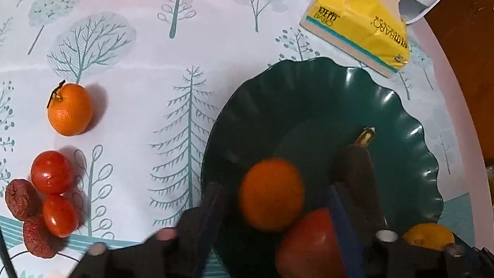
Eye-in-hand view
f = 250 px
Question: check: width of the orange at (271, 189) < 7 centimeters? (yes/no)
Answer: yes

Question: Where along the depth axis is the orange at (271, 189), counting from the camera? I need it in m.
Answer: Seen from the camera, the orange at (271, 189) lies at a depth of 0.140 meters.

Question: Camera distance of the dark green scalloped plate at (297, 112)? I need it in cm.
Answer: Along the camera's viewing axis, the dark green scalloped plate at (297, 112) is 21.5 centimeters out.

